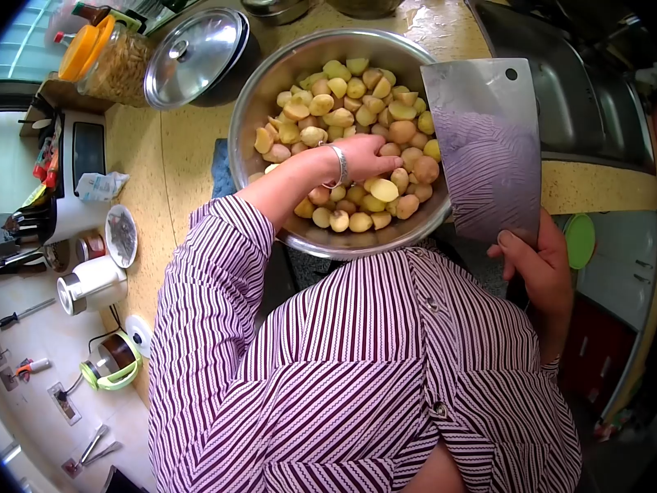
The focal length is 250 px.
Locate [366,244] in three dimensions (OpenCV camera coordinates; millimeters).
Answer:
(57, -4, 382)

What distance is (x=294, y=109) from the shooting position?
1.093 feet

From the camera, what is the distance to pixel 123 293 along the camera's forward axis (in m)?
0.58

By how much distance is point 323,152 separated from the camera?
288mm

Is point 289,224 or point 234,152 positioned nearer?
point 234,152

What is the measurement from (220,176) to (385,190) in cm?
31.5

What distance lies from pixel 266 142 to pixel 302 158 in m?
0.11

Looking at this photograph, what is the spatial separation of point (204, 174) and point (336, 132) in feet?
0.94

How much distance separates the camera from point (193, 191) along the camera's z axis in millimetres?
478

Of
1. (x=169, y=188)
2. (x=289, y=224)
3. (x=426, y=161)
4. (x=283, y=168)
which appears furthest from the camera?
(x=169, y=188)

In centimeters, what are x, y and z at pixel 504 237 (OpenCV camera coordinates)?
(17.8, -0.9, 21.1)

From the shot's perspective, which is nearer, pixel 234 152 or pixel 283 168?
pixel 283 168

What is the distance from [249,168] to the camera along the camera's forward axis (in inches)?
14.07

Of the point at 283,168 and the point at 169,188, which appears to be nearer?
the point at 283,168

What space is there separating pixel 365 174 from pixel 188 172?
1.285ft

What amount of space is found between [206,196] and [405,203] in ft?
1.27

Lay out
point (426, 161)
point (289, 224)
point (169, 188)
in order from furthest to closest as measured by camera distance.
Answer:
point (169, 188), point (289, 224), point (426, 161)

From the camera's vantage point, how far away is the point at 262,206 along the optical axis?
260 mm

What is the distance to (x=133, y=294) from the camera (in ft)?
1.89

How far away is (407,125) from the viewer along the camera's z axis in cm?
31.9

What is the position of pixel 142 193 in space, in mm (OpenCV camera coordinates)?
(-474, -136, 506)

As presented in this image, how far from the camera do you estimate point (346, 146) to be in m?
0.30

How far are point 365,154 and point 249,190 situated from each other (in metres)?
0.15
